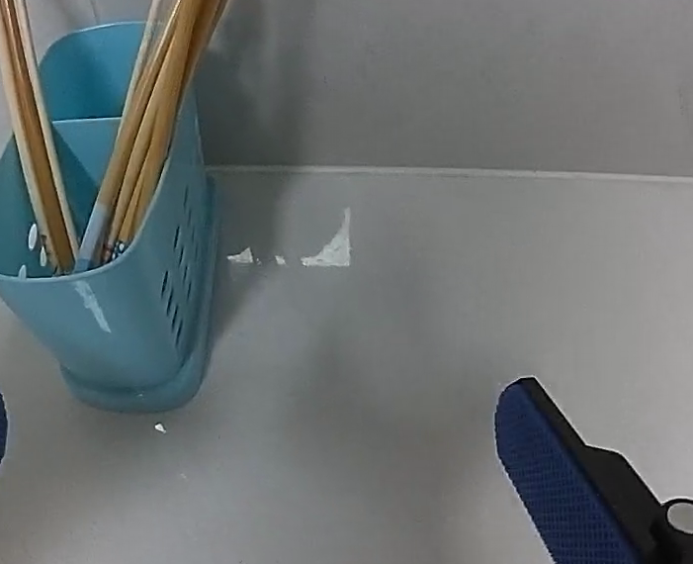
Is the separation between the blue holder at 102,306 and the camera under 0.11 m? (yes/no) no
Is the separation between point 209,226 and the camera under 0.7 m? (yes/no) yes
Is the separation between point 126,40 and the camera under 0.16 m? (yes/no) no
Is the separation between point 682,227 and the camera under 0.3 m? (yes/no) no
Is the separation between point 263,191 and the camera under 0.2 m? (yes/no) no
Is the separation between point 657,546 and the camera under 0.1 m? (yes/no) yes
